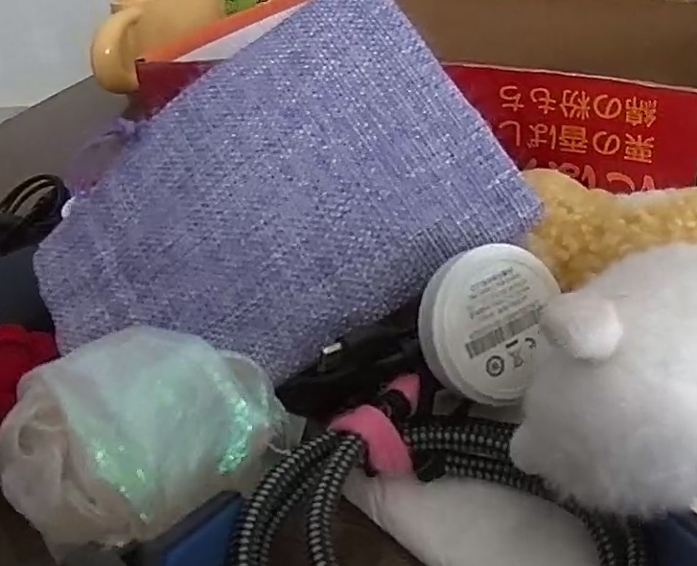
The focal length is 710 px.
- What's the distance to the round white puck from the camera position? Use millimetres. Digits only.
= 171
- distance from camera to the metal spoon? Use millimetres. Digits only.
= not in view
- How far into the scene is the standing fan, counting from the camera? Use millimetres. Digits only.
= not in this picture
